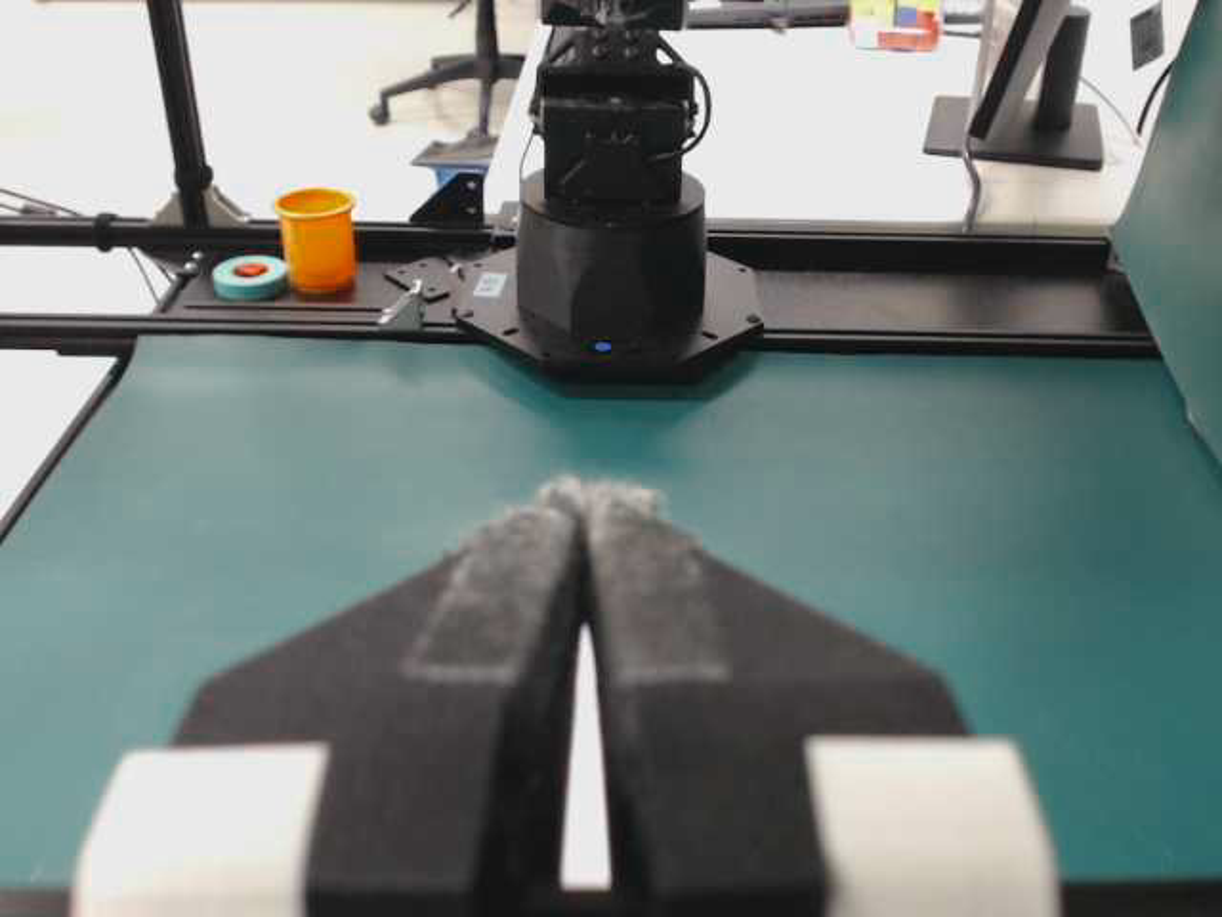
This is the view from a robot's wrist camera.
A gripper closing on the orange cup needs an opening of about 0.050 m.
